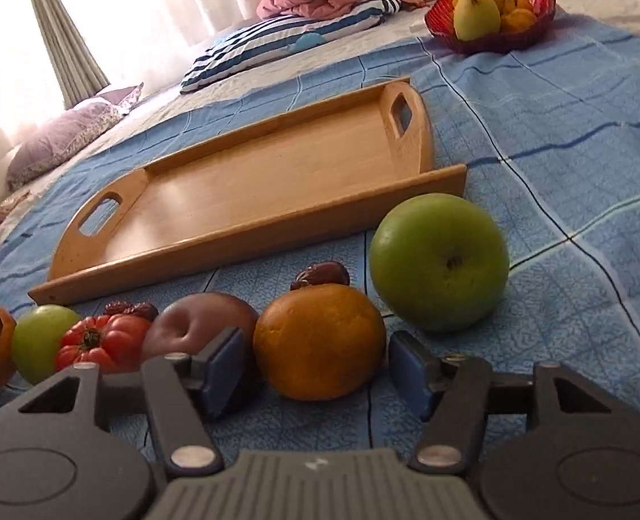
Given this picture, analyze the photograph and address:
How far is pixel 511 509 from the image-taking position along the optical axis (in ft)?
0.15

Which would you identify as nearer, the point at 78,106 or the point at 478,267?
the point at 478,267

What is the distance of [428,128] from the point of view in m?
0.28

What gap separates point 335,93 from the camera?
0.54 metres

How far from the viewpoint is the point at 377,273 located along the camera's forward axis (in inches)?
6.67

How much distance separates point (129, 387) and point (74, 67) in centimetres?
192.5

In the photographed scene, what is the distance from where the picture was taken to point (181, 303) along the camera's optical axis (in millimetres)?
188

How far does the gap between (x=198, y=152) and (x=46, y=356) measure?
0.34 meters

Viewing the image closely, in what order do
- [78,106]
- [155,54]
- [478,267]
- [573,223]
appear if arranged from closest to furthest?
[478,267], [573,223], [78,106], [155,54]

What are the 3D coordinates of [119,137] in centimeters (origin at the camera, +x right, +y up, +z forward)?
(-56.9, 34.1, 106.3)

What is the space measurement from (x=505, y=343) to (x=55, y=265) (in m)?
0.37

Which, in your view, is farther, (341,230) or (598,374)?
(341,230)

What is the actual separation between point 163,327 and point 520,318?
0.15m

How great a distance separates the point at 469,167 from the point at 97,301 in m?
0.30

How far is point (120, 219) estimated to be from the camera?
428mm

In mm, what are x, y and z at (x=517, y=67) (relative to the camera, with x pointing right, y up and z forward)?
(231, 221, 415)

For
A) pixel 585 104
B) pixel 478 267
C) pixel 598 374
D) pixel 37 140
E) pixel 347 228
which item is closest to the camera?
pixel 598 374

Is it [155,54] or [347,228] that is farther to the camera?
[155,54]

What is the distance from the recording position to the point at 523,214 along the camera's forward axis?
21.4 centimetres

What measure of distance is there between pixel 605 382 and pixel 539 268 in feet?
0.23

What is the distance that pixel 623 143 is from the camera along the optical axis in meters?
0.22

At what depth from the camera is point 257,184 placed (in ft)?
1.19

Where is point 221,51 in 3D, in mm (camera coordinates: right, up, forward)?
(-314, 660, 1202)
